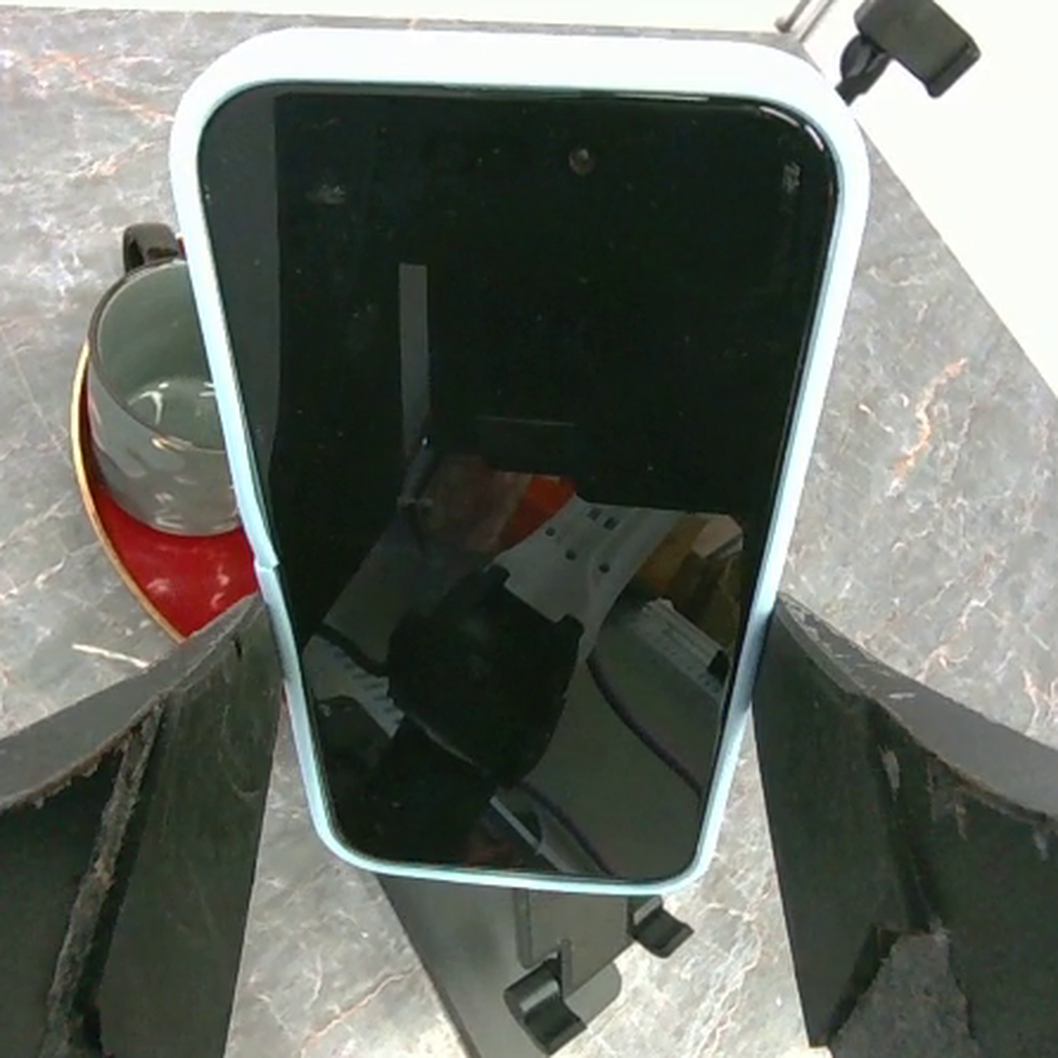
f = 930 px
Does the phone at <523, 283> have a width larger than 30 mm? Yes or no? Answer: Yes
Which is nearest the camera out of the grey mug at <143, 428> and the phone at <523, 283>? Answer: The phone
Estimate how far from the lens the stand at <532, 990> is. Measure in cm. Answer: About 31 cm
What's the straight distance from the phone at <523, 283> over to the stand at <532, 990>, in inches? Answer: About 11 in
